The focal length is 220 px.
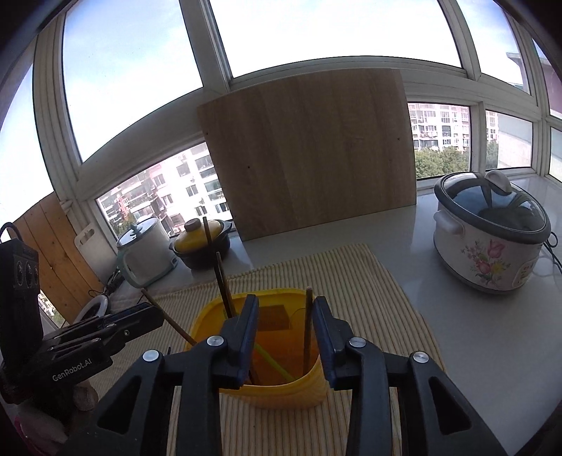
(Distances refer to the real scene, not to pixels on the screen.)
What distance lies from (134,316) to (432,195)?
795 millimetres

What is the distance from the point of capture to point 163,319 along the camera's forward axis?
15.8 centimetres

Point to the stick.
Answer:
[308, 323]

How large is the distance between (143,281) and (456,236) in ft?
2.51

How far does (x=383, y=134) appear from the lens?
0.47 m

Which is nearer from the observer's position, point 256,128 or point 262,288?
point 262,288

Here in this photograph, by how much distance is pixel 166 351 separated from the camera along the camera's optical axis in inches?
13.88

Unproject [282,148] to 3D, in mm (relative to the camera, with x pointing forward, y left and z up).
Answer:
(504, 1, 238)

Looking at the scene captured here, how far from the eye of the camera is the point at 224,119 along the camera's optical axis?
0.46 m

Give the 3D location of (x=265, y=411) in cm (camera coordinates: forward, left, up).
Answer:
(23.2, 2.4, -23.3)

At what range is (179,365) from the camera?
0.220ft

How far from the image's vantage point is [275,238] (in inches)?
23.81

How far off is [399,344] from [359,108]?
1.727 feet

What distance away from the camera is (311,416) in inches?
8.43

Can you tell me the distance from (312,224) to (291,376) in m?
0.43

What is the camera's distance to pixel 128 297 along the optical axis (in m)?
0.54

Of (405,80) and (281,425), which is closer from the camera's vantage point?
(281,425)

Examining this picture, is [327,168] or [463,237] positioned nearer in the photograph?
[463,237]

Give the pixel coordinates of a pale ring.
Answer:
(93,309)
